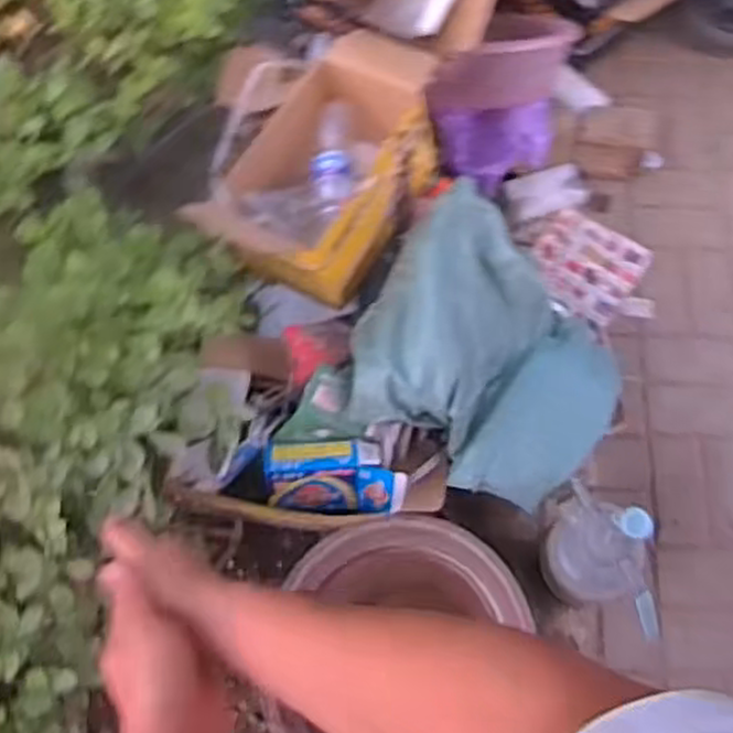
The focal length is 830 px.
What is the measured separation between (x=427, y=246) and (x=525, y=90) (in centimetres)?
51.9

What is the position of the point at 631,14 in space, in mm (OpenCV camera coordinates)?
(524, -699, 1555)

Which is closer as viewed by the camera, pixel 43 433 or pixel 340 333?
pixel 43 433

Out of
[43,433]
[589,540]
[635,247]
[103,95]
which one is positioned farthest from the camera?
[635,247]

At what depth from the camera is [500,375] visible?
1.267m

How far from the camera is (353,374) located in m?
1.229

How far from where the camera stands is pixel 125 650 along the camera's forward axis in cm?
54.3

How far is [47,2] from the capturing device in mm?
1328

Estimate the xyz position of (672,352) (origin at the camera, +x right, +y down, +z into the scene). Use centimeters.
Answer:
(57.9, -2.8, 151.5)

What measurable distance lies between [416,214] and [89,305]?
0.533 m

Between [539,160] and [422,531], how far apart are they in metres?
0.719

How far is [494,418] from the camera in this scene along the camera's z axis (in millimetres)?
1261

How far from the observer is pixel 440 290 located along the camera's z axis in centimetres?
120.2

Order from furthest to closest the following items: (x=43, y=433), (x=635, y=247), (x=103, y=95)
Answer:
(x=635, y=247), (x=103, y=95), (x=43, y=433)

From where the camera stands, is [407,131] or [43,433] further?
[407,131]

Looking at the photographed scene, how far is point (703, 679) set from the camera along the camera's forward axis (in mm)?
1304

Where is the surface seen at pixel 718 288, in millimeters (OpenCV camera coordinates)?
(687, -153, 1549)

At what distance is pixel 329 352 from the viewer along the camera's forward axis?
125.1cm

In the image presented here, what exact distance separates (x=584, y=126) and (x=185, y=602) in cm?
134.6

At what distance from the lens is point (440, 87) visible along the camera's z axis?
1579 mm

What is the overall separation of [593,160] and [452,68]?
0.347 m

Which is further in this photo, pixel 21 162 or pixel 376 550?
pixel 376 550

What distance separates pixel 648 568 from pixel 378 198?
29.60 inches
